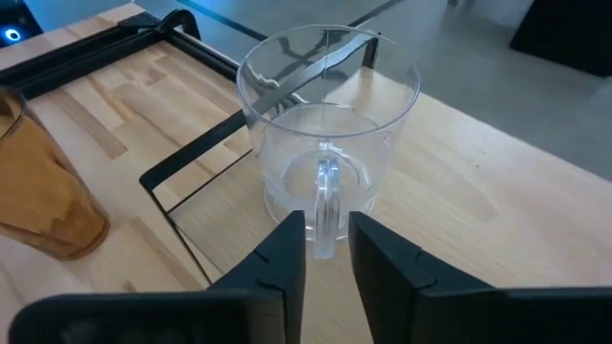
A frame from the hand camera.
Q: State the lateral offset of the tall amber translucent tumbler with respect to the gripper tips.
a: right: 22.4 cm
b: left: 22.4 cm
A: b
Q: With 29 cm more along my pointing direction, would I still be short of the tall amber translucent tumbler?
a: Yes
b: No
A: b
